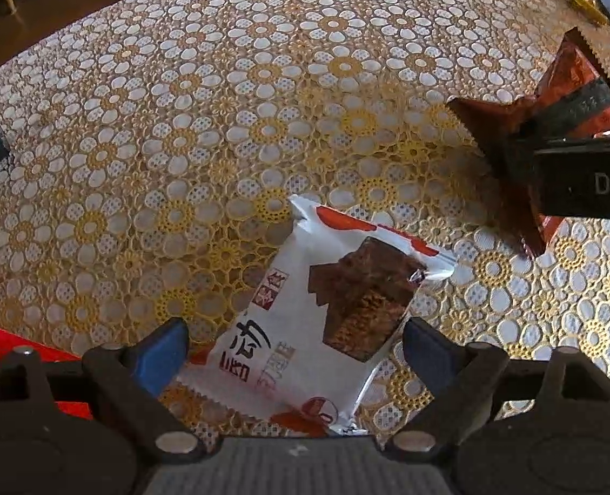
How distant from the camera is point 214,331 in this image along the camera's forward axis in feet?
0.553

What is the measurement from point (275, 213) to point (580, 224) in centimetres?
16.4

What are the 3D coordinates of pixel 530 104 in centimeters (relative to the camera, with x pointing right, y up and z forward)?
(10.1, 6.2, 15.2)

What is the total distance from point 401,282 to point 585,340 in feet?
0.354

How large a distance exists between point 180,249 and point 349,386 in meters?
0.101

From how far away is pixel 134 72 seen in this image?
0.234m

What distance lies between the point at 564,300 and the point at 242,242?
159 millimetres

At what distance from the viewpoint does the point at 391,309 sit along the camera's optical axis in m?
0.140

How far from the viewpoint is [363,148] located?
0.666 ft

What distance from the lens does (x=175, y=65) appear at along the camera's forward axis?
9.20 inches

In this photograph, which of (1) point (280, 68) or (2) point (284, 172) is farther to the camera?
(1) point (280, 68)

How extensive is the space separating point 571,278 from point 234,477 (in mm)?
188

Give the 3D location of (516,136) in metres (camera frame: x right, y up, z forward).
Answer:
(0.095, 0.048, 0.159)

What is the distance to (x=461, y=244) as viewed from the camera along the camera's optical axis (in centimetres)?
18.1

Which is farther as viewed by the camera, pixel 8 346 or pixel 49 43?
pixel 49 43

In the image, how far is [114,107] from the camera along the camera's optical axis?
222 millimetres

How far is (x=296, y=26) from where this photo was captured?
0.245 meters

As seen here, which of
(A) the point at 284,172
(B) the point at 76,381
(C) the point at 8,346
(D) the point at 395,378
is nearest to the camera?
(B) the point at 76,381

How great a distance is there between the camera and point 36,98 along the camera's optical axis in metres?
0.232

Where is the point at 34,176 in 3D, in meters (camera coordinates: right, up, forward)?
(-0.164, 0.041, 0.204)

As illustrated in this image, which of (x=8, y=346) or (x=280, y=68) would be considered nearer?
(x=8, y=346)

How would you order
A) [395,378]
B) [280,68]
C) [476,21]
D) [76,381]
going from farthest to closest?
[476,21]
[280,68]
[395,378]
[76,381]
